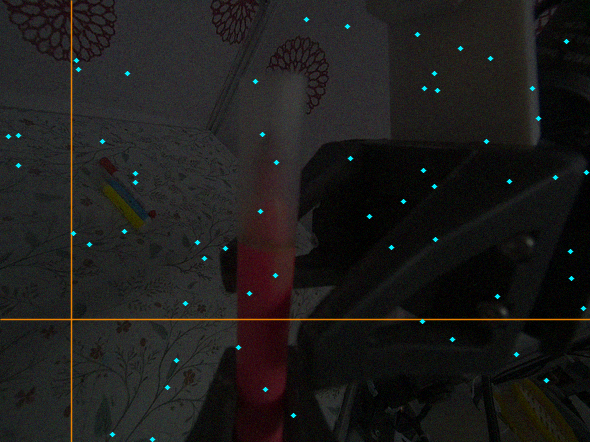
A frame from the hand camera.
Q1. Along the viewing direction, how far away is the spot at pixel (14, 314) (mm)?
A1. 213 mm

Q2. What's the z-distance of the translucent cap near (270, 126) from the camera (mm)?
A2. 53 mm

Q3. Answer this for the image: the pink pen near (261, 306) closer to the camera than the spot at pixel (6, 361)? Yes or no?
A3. yes

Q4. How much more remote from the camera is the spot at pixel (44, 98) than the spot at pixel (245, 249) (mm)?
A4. 370 mm

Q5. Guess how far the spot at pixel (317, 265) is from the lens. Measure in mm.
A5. 123 mm

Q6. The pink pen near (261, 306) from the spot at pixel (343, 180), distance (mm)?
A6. 70 mm

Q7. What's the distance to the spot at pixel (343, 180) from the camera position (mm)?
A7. 114 mm

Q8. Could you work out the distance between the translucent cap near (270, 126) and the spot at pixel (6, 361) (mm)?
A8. 321 mm

